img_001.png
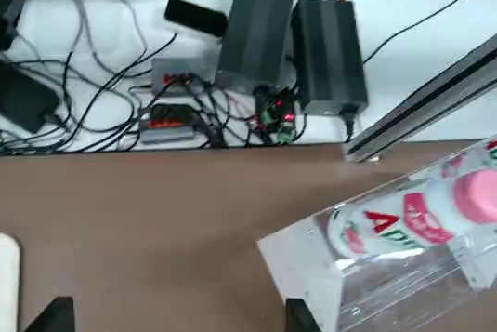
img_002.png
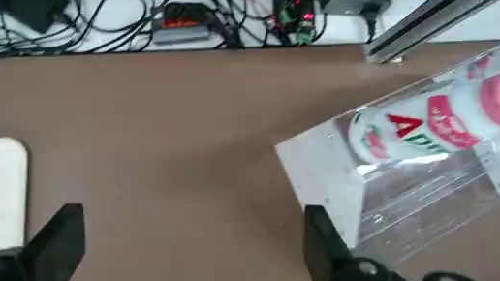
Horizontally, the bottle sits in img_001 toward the right.
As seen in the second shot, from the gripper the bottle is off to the right.
